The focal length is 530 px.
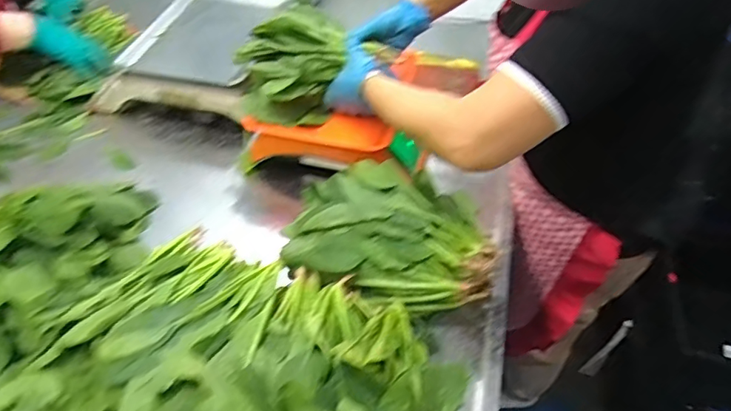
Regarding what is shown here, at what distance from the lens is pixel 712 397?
1311mm

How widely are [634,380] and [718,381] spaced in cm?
19.5

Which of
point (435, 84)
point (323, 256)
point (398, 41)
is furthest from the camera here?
point (435, 84)

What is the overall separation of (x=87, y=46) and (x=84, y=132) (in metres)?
0.177

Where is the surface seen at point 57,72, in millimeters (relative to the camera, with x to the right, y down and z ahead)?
(-600, -260, 1022)

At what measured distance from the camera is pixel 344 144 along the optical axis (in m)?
0.799

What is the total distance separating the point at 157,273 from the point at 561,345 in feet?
2.543

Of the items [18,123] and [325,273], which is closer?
[325,273]

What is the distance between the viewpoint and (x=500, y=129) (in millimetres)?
549

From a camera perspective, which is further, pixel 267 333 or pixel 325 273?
pixel 325 273

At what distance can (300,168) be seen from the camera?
2.967 feet

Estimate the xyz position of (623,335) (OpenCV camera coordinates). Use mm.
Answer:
(689, 347, 1404)

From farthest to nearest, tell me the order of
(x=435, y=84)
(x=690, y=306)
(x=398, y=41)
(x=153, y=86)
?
1. (x=690, y=306)
2. (x=435, y=84)
3. (x=153, y=86)
4. (x=398, y=41)

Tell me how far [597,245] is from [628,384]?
849 millimetres

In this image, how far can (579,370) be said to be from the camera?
143.0 cm

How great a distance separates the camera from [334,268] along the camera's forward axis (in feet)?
2.157

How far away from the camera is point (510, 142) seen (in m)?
0.553

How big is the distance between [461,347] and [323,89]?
1.367 feet

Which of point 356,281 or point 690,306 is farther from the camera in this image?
point 690,306

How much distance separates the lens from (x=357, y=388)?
541 millimetres

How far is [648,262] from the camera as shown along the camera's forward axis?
0.816m

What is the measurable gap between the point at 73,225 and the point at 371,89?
1.427 ft

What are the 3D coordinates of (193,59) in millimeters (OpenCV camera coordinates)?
(-350, -297, 1069)
